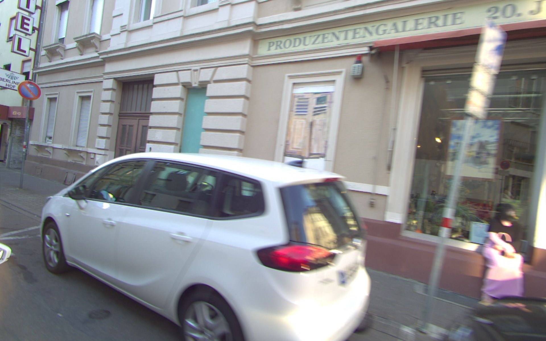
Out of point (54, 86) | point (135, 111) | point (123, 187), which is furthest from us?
point (54, 86)

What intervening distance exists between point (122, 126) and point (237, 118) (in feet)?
18.1

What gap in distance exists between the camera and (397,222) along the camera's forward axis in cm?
499

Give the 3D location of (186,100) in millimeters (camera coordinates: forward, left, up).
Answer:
(8059, 2527, 2150)

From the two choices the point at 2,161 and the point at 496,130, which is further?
the point at 2,161

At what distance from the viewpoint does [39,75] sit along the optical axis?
1313 centimetres

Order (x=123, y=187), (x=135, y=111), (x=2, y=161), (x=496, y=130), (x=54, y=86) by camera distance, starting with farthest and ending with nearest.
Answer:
(x=2, y=161), (x=54, y=86), (x=135, y=111), (x=496, y=130), (x=123, y=187)

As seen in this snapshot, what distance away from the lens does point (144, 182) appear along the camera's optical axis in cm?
273

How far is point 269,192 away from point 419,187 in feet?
14.7

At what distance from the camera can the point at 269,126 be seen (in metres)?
6.55

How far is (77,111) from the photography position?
11.4 metres

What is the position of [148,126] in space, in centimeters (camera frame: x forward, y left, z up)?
(910, 409, 161)

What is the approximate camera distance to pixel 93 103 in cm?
1060

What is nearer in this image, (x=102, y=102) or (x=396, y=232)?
(x=396, y=232)

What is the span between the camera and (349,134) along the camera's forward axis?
5.53 metres

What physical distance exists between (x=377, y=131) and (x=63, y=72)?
43.5ft

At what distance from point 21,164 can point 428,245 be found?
19.6m

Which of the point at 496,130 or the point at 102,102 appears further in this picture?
the point at 102,102

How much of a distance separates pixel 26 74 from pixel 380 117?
1856 centimetres

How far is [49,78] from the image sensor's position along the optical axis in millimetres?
12647

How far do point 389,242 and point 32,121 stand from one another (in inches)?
658

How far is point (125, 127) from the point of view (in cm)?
1028

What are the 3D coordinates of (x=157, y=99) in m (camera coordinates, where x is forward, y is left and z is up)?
(8.43, 3.52, 2.26)
